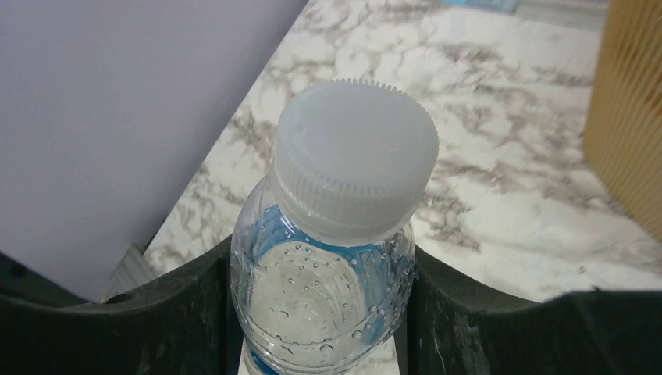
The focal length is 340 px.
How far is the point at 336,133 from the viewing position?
3.20 inches

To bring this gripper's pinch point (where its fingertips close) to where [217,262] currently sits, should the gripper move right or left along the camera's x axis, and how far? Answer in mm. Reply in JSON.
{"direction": "left", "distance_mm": 28}

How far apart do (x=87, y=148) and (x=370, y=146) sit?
2.221ft

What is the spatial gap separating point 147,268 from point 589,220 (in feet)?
2.49

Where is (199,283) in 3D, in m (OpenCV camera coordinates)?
(-0.034, 0.024, 0.086)

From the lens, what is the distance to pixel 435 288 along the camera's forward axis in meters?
0.08

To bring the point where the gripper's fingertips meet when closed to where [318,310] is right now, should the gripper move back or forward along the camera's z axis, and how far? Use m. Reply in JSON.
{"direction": "back", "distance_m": 0.052}

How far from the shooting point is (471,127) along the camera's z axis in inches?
18.66

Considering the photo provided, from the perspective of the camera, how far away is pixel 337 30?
0.65 metres

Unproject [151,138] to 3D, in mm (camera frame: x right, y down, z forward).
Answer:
(-358, -101, 663)

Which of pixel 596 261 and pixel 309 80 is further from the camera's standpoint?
pixel 309 80

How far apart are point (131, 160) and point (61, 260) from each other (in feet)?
0.77

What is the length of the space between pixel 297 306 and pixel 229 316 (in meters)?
0.03

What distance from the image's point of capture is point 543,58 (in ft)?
1.50

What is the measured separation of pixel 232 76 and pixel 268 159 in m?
0.23

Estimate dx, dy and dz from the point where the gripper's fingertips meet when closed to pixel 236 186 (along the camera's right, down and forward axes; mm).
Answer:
(-179, -25, 501)

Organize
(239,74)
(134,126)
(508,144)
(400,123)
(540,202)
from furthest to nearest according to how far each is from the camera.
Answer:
(239,74) → (134,126) → (508,144) → (540,202) → (400,123)

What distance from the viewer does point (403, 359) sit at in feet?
0.38

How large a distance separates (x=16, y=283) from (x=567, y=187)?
20.29 inches

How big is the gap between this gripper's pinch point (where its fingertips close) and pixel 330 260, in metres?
0.06

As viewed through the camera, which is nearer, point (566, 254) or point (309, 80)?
point (566, 254)

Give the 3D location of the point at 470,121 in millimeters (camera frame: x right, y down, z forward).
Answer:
(193, -97, 477)

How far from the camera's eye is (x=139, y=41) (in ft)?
1.88

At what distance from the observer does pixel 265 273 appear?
10.1 centimetres

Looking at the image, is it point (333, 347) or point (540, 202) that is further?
point (540, 202)

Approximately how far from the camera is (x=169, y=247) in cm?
68.9

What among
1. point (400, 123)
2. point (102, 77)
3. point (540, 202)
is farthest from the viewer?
point (102, 77)
